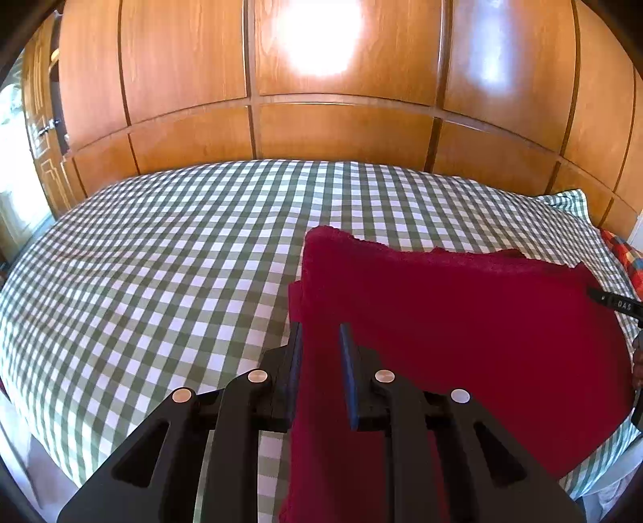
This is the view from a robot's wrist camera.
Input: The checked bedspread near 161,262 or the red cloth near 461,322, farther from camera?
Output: Of the checked bedspread near 161,262 and the red cloth near 461,322, the one farther from the camera is the checked bedspread.
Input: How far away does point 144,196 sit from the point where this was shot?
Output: The depth of point 144,196 is 390 millimeters.
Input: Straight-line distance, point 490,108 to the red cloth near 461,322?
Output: The distance of point 490,108 from the red cloth near 461,322 is about 515 millimeters.
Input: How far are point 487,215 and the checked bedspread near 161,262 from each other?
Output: The checked bedspread near 161,262 lies at a distance from point 487,215 of about 492 millimeters.
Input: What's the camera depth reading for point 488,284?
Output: From the lens, point 488,284 is about 211 millimeters away.
